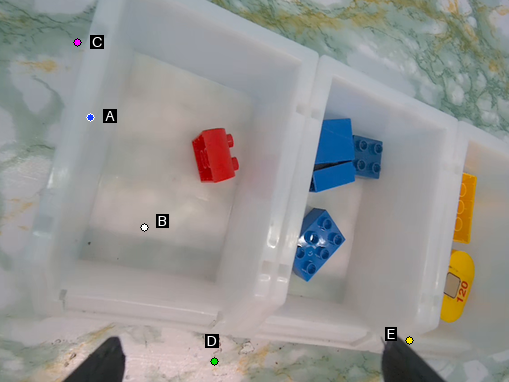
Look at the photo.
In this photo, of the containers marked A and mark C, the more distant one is mark C.
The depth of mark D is 24.3 centimetres.
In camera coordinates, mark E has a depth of 25.1 centimetres.
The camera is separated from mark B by 22.2 centimetres.
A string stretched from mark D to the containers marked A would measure 19.5 centimetres.
